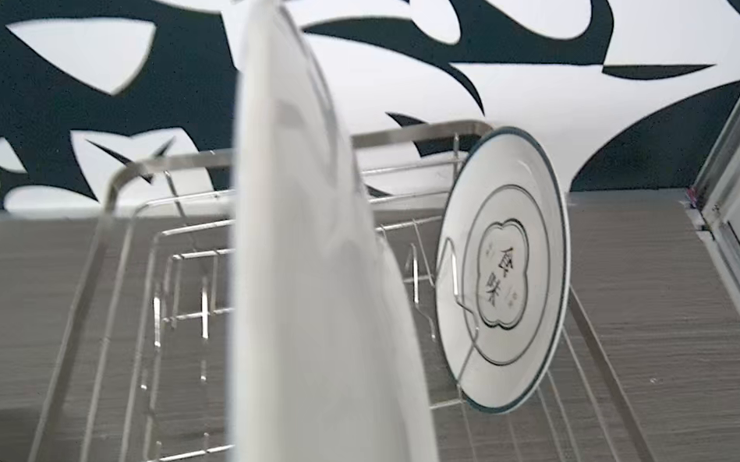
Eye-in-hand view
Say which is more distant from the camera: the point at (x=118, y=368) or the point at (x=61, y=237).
point at (x=61, y=237)
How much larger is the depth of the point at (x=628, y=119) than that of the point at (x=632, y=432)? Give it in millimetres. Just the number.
130
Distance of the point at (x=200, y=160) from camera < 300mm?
no
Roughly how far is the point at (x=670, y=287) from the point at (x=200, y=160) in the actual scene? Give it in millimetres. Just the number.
465
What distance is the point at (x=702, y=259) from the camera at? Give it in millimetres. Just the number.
471
